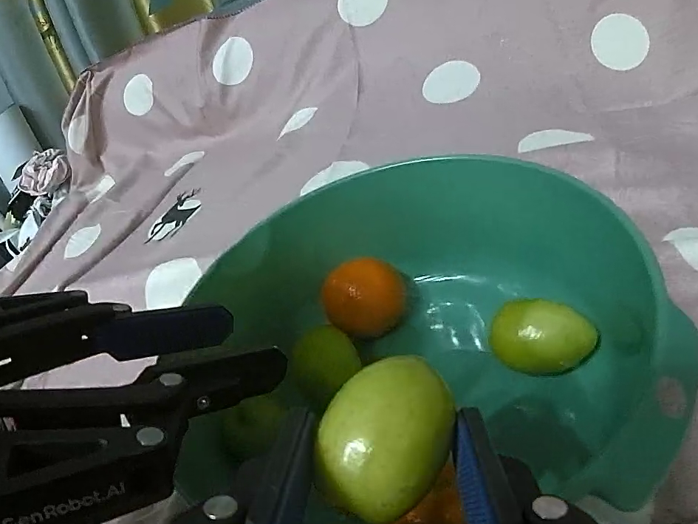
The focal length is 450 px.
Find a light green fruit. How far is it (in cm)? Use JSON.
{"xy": [383, 437], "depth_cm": 10.2}
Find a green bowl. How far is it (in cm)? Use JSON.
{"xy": [478, 233], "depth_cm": 24.1}
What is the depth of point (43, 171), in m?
0.70
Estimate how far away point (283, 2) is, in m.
0.52
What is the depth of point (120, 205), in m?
0.56
